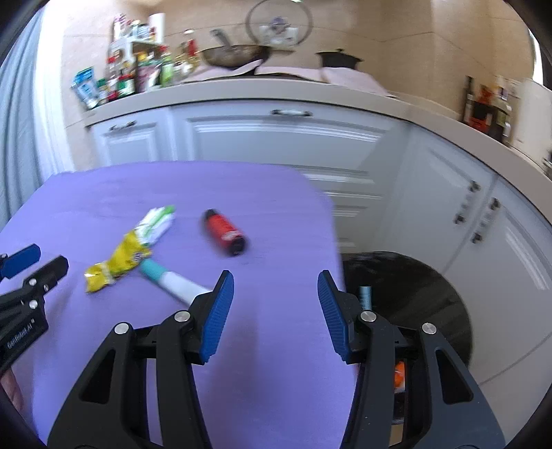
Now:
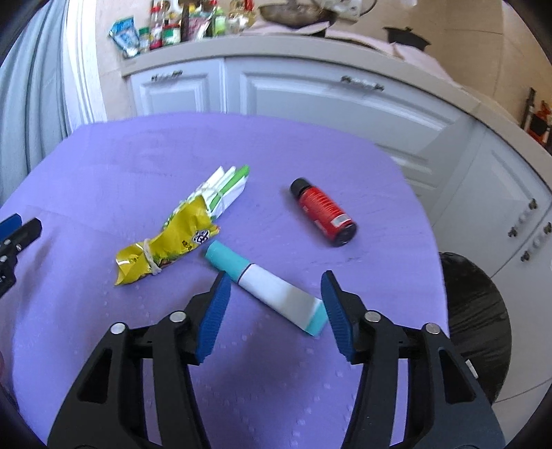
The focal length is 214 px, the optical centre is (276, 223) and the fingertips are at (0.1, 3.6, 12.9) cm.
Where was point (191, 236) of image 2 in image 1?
[130, 256]
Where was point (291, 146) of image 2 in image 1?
[213, 184]
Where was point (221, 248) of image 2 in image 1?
[152, 264]
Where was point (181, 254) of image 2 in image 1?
[127, 269]
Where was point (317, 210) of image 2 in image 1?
[216, 231]
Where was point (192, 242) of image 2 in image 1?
[133, 261]
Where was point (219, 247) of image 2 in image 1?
[151, 263]
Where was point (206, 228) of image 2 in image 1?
[140, 251]
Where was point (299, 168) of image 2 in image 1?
[215, 201]
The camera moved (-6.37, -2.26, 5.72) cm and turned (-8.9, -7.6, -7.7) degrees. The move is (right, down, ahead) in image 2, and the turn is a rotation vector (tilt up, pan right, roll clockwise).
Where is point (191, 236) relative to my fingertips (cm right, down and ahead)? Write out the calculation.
Match in image 1: (130, 256)
Lens distortion: too large to triangulate
Depth by eye ≈ 13.9 cm
Right of the camera ≈ -5.9 cm
Down from the camera ≈ 0.9 cm
From the fingertips = (right, down, depth) − fingertips = (-5.9, 0.9, 13.9) − (0.1, 3.6, 12.9) = (-6.0, -2.7, 1.0) cm
If I closed now, would that point be between the fingertips? no
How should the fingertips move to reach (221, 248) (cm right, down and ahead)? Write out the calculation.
Match in image 1: (152, 264)
Lens distortion: too large to triangulate
Depth by eye ≈ 14.0 cm
Right of the camera = (x − centre x) × depth ÷ focal length = (221 − 276) × 14.0 ÷ 214 = -3.6 cm
Down from the camera = (y − centre y) × depth ÷ focal length = (248 − 223) × 14.0 ÷ 214 = 1.6 cm
From the fingertips = (right, down, depth) − fingertips = (-3.6, 1.6, 14.0) − (0.1, 3.6, 12.9) = (-3.7, -2.0, 1.1) cm
If I closed now, would that point be between the fingertips? no
